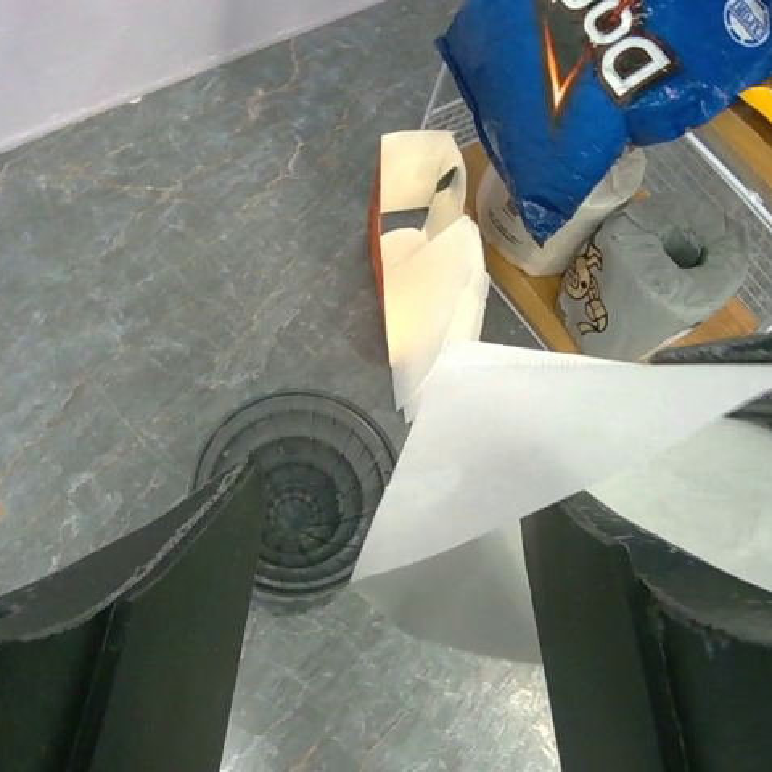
In the frame, the dripper at (306, 491) relative to the coffee filter at (544, 436) is on the left.
Against the coffee filter at (544, 436), in depth from the camera, the dripper at (306, 491) is farther.
